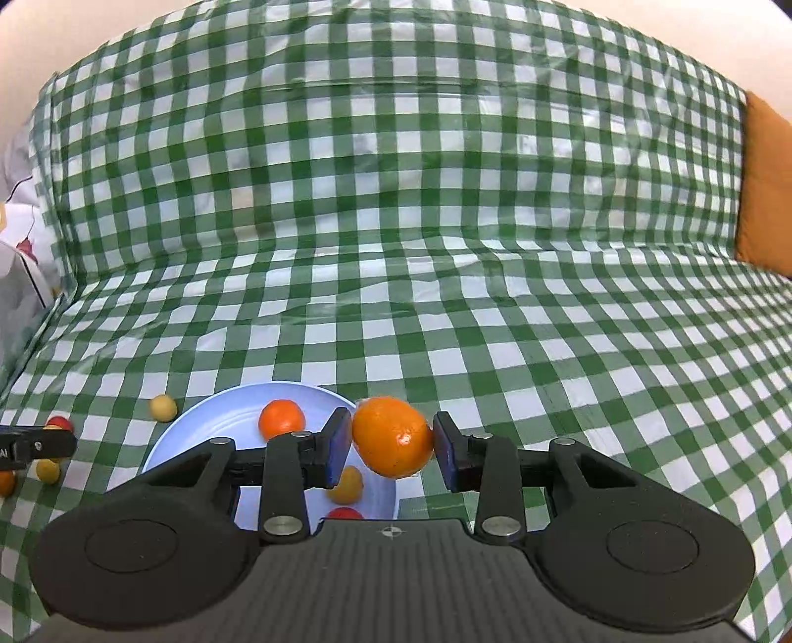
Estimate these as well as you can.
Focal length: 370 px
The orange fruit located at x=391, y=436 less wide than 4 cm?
yes
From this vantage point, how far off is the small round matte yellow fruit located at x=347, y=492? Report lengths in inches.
The depth is 9.2 in.
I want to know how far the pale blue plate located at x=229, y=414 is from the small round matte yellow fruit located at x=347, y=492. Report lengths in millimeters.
About 130 mm apart.
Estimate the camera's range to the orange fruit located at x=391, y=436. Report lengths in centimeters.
It's 13.1 cm away.
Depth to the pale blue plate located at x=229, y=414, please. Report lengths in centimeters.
It's about 29.2 cm away.
